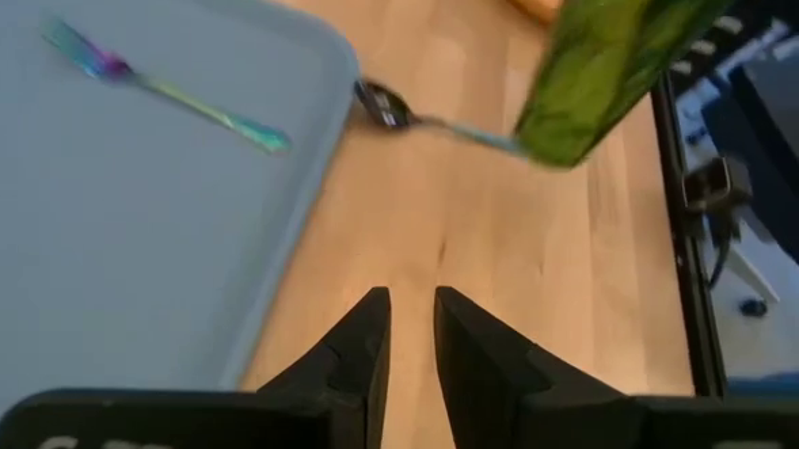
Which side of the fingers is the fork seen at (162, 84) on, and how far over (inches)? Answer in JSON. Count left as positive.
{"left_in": 7.3}
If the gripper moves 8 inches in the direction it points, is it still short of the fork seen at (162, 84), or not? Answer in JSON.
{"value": true}
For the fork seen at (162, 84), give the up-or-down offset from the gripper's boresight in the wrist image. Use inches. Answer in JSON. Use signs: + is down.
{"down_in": -1.8}
